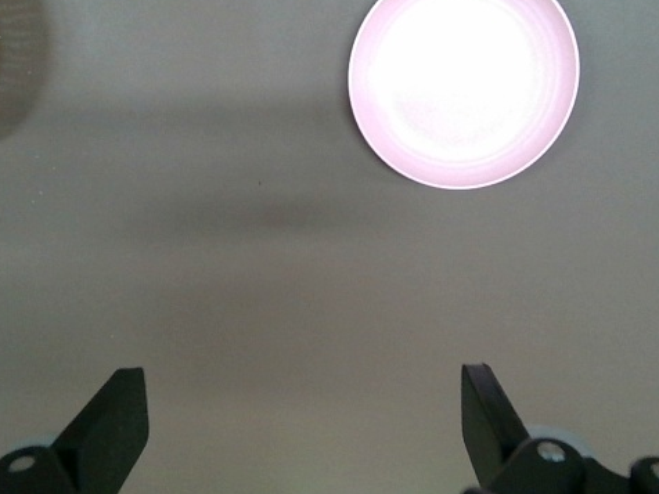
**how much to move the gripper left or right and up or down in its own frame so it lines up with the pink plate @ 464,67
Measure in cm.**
The in-plane displacement from the gripper axis to the pink plate @ 464,67 amounts to 12.5 centimetres to the right and 12.4 centimetres up.

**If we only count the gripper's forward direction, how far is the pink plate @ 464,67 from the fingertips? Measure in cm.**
Approx. 32.7 centimetres.

